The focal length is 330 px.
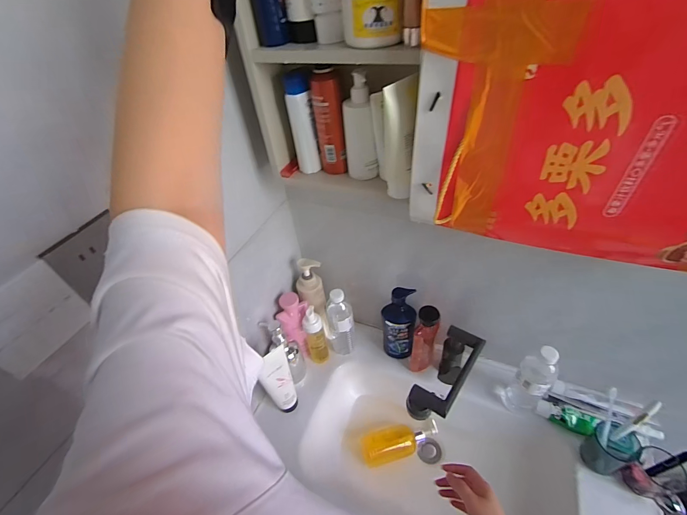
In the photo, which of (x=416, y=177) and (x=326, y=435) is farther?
(x=326, y=435)

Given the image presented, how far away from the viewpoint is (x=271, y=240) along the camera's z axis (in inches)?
28.31

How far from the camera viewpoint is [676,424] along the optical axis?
2.875 ft

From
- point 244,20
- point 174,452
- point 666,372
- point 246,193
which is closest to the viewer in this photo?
point 174,452

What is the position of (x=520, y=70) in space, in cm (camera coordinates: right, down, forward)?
(17.4, -18.3, 32.6)

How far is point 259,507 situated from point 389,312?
1.924ft

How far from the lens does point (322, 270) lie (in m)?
0.906

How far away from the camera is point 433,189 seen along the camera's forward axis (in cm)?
44.8

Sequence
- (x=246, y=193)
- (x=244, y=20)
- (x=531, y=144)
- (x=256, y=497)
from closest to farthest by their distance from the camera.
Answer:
(x=256, y=497), (x=531, y=144), (x=244, y=20), (x=246, y=193)

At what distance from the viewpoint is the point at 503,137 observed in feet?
1.211

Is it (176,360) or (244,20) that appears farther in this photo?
(244,20)

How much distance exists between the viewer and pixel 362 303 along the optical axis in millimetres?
932

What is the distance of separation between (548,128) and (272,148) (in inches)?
15.62

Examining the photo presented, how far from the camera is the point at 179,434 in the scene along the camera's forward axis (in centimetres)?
16.5

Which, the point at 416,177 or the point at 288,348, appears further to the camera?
the point at 288,348

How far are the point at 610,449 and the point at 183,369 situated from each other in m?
0.822

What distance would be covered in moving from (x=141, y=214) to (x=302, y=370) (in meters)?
0.693

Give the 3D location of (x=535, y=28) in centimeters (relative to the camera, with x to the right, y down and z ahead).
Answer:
(17.4, -20.8, 30.1)

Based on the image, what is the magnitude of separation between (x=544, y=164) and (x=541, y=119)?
0.050 m

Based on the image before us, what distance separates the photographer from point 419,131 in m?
0.407

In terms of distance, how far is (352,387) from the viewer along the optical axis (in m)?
0.861

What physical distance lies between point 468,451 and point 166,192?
85.1 centimetres

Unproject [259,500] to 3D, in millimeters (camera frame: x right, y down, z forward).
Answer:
(-49, 141, 193)
